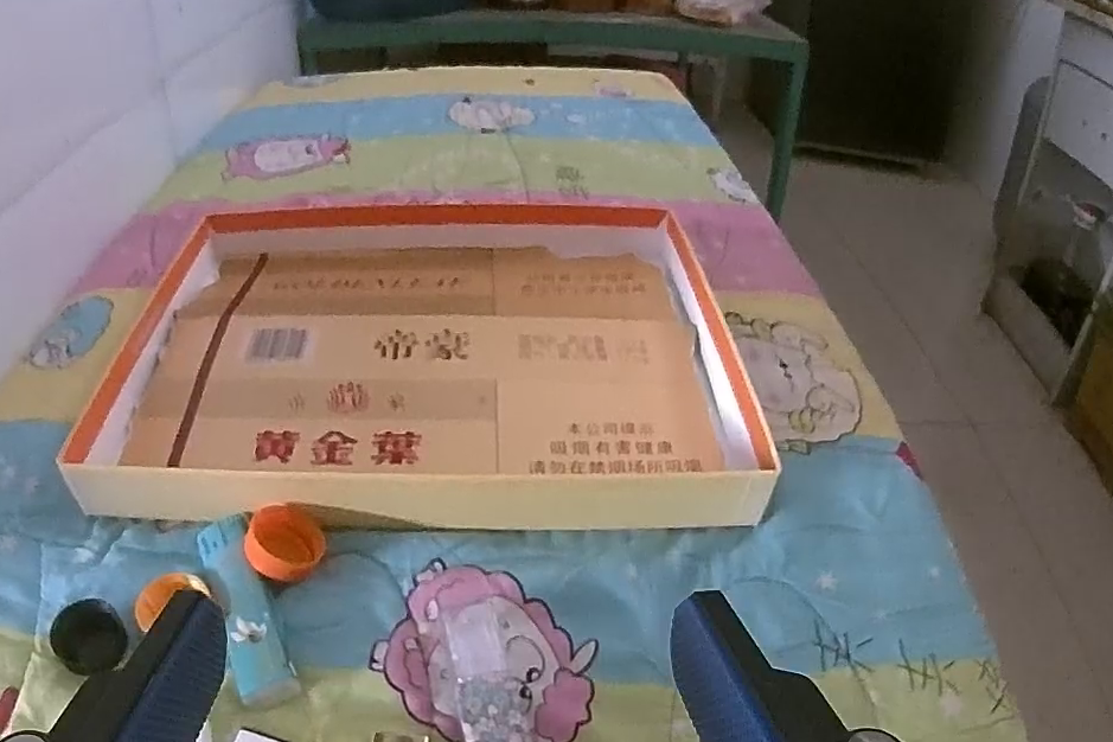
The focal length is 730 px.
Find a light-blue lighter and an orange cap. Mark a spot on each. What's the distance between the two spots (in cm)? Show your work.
Light-blue lighter: pixel (245, 627), depth ≈ 24.9 cm
Orange cap: pixel (286, 544), depth ≈ 27.5 cm
Offset across the image ≈ 2.8 cm
Depth offset = 27.5 - 24.9 = 2.6 cm
Straight-line distance = √(offset across the image² + depth offset²) = √(2.8² + 2.6²) = 3.8 cm
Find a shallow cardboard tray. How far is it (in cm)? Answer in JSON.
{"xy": [417, 510], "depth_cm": 28.4}
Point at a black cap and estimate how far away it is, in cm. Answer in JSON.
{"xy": [89, 632], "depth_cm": 24.7}
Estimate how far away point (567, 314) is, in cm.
39.9
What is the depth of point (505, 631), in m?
0.257
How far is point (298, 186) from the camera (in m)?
0.551
